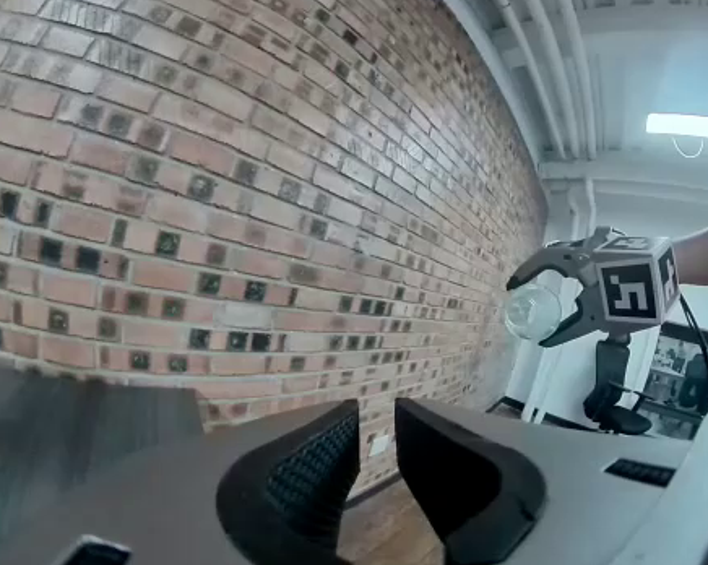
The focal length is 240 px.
Is the spot at pixel (600,364) nearer to the camera than the spot at pixel (203,367), or the other way round? -> spot at pixel (203,367)
Tell me how far into the scene the spot at pixel (513,78) sits, measured from the camera. [m] Just the number. -> 1.149
What is the distance between the camera and the spot at pixel (526,226)? [m] Just the number. -> 1.706
Would you say the spot at pixel (385,455) or the spot at pixel (267,265) is farther from the camera? -> spot at pixel (385,455)
Please report the distance between the lens and the spot at pixel (497,164). [m] Just the number. -> 1.170
Let me check the distance from the spot at pixel (203,367) to the spot at pixel (497,164). [m] Just the number. -> 1.584
How far is the spot at pixel (600,364) from the spot at pixel (267,265)? [m] Just the number. -> 2.607
